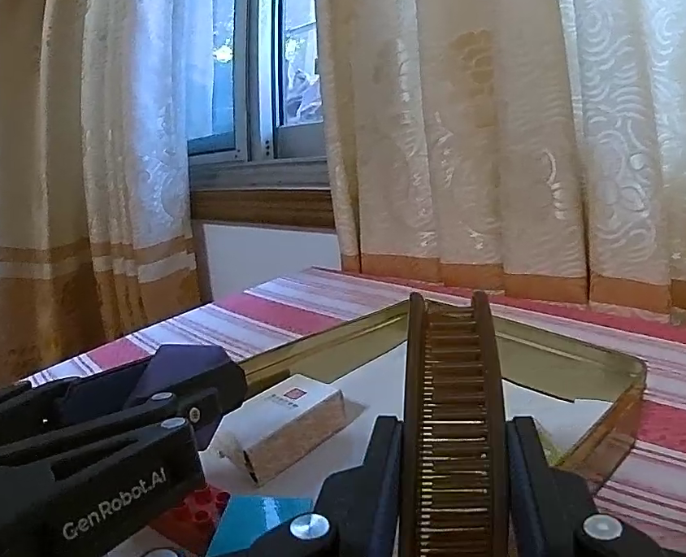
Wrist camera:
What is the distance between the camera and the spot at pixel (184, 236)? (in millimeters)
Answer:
969 mm
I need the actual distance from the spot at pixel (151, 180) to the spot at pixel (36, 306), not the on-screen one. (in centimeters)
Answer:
44.6 cm
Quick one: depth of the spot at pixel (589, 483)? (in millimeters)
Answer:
207 mm
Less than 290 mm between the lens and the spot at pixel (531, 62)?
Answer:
no
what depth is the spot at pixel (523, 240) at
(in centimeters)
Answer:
50.1 cm
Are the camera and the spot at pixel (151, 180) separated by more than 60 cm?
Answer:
yes
